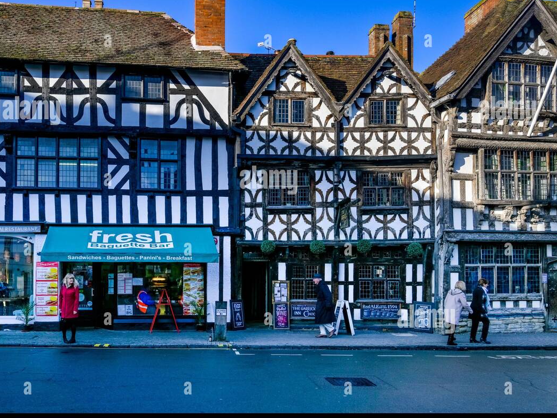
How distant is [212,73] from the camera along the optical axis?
19.9 meters

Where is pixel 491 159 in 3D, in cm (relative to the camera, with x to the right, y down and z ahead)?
(637, -148, 2051)

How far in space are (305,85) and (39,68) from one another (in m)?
7.66

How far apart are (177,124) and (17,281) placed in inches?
246

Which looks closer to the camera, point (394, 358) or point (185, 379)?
point (185, 379)

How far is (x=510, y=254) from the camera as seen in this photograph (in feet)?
67.8

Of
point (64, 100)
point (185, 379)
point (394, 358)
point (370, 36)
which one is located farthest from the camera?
point (370, 36)

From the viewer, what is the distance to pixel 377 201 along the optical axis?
67.6ft

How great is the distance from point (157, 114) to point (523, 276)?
11.9 m

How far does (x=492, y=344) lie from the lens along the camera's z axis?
1733 cm

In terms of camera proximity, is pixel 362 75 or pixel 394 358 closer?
pixel 394 358

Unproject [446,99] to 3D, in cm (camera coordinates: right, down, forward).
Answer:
(483, -315, 1968)

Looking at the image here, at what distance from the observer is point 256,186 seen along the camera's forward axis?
2013 centimetres

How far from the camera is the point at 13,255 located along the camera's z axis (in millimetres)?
18793

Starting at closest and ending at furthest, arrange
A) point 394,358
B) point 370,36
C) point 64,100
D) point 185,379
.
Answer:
point 185,379, point 394,358, point 64,100, point 370,36

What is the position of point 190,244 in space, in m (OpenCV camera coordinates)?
(-2.42, 0.97, 18.64)

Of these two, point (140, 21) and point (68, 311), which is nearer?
point (68, 311)

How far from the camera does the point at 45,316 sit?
18.7 m

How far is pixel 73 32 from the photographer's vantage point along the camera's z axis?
2027 cm

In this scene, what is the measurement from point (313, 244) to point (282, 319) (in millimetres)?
2371

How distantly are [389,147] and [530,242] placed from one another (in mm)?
5103

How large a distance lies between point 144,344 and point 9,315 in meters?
5.27

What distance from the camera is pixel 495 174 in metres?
20.5
